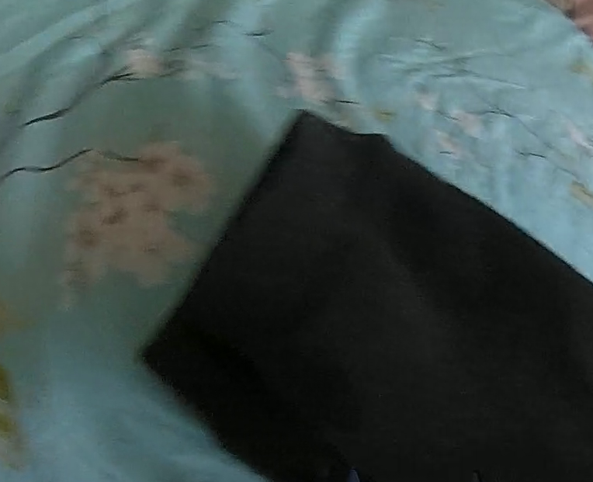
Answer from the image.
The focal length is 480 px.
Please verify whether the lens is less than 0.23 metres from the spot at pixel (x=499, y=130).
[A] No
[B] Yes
A
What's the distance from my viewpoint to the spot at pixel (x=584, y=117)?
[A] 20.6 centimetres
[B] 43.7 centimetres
B
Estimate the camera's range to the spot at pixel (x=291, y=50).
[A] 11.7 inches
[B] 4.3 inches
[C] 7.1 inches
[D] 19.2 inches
A
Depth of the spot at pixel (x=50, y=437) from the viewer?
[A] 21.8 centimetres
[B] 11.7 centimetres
B
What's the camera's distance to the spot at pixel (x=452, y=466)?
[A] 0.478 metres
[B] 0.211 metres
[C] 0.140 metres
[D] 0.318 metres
C
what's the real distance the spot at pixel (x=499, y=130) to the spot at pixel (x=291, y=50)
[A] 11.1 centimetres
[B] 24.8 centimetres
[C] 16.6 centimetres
C
